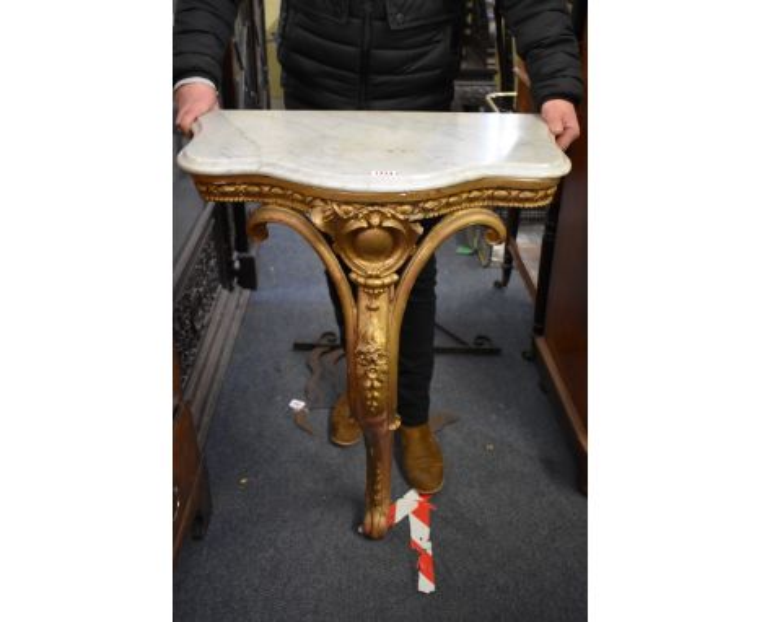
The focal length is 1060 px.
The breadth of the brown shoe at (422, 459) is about 0.3 ft.
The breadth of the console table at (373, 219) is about 2.4 ft.
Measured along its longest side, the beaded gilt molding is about 2.0 ft.
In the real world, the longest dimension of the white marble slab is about 2.2 ft.
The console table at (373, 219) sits 5.9 ft from the camera.
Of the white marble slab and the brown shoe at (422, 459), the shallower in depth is the white marble slab.
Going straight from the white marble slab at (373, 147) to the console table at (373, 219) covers 0.5 ft.
